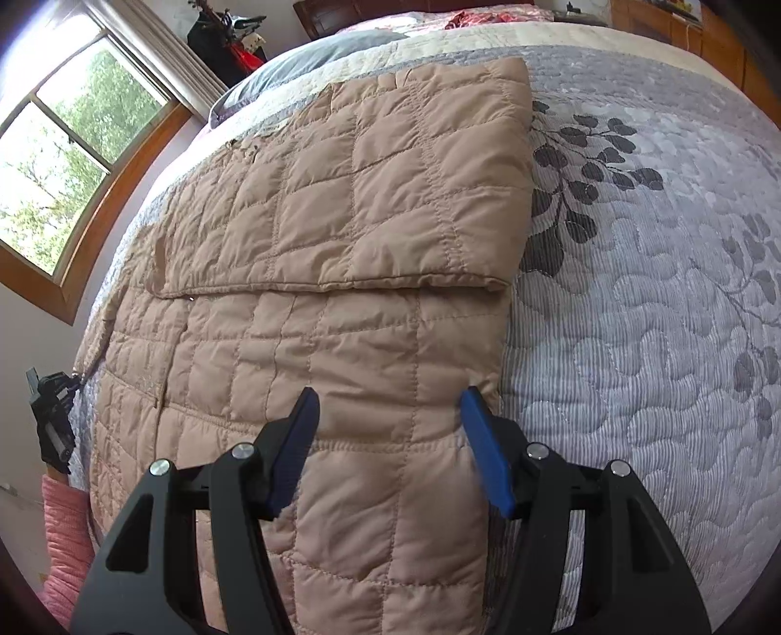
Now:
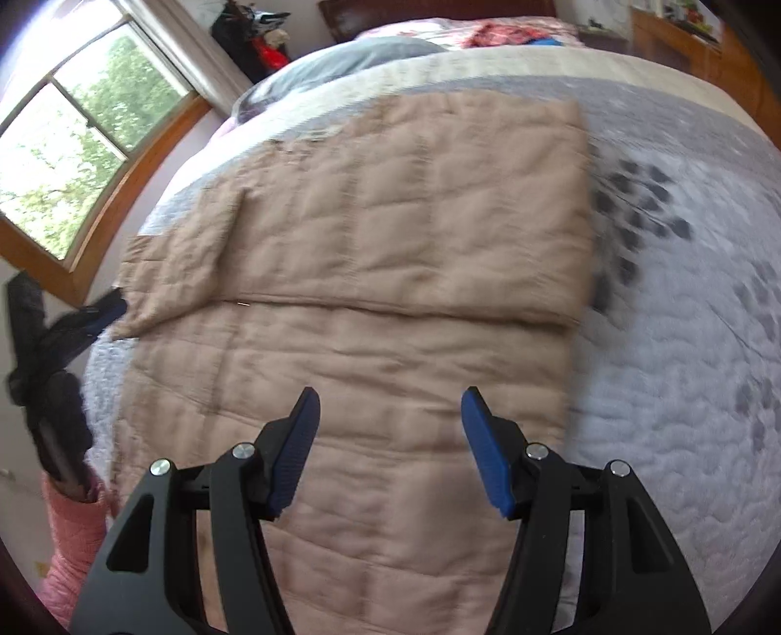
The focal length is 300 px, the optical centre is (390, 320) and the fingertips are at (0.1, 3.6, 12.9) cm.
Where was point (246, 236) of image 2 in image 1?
[195, 233]
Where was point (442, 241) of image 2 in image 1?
[359, 213]
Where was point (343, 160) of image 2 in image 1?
[281, 148]
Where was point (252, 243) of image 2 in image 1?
[199, 239]
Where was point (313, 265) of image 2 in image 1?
[240, 253]
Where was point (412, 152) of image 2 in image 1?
[344, 130]
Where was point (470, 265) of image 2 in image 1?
[381, 233]
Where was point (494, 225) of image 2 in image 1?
[410, 188]
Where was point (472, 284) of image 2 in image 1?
[379, 252]
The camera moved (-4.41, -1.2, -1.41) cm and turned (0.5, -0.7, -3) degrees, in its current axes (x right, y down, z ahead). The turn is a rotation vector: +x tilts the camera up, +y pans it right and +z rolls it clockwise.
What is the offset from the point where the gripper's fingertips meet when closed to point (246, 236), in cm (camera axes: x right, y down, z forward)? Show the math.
In image 1: (195, 233)
Lens distortion: too large to triangulate
Estimated depth: about 24.8 cm
Right of the camera: about -13.4 cm
Down from the camera: about -7.8 cm
From the fingertips = (right, down, depth) - fingertips = (-13.4, -7.8, 24.8) - (0.1, 3.6, 12.9) = (-13.5, -11.4, 11.9) cm
Between the fingers? no
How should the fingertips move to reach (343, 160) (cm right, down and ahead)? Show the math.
In image 1: (281, 148)
Lens distortion: too large to triangulate
Estimated depth: about 23.5 cm
Right of the camera: about -4.1 cm
Down from the camera: about -14.1 cm
From the fingertips = (right, down, depth) - fingertips = (-4.1, -14.1, 23.5) - (0.1, 3.6, 12.9) = (-4.2, -17.7, 10.6) cm
Between the fingers? no
